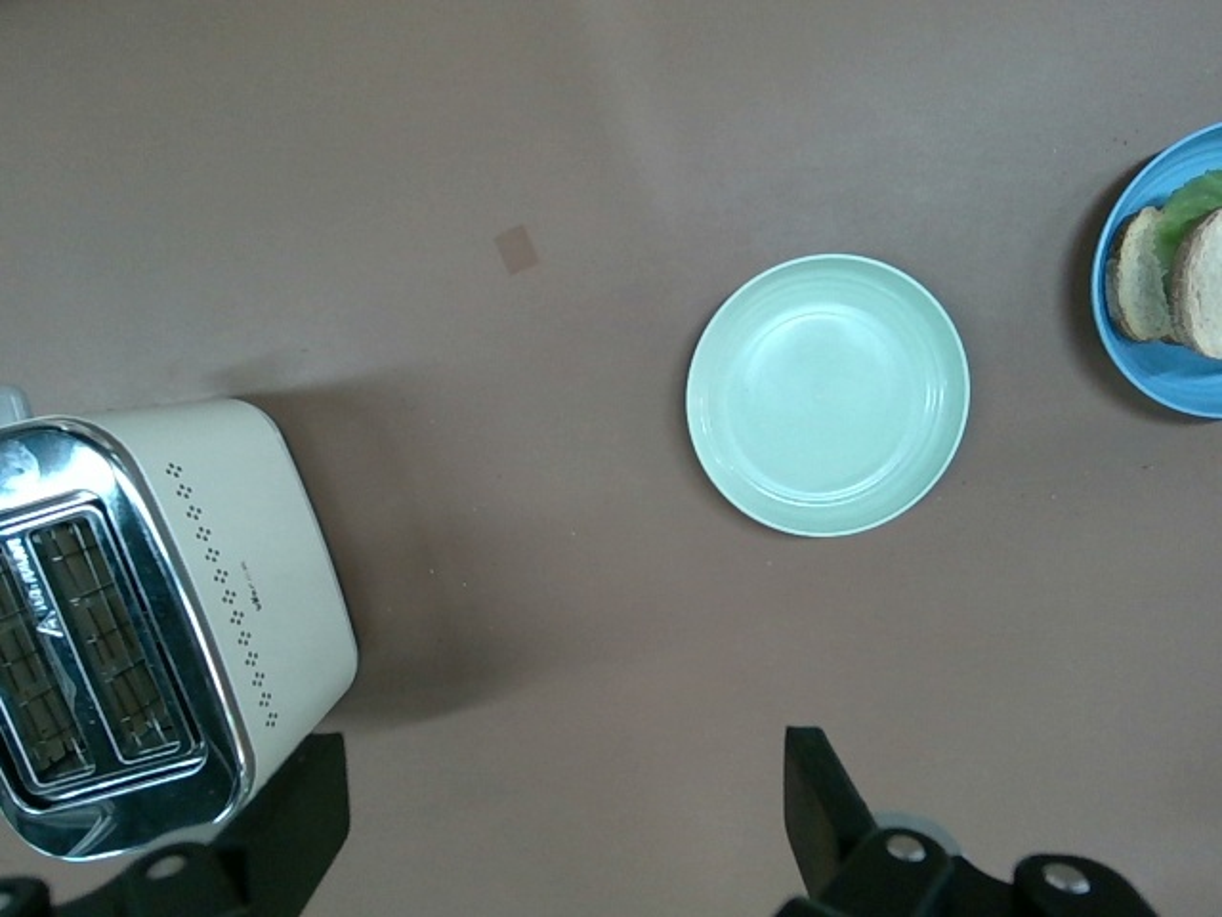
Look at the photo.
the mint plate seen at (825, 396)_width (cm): 19.9
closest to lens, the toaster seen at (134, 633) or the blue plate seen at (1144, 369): toaster
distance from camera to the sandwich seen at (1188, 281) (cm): 47.9
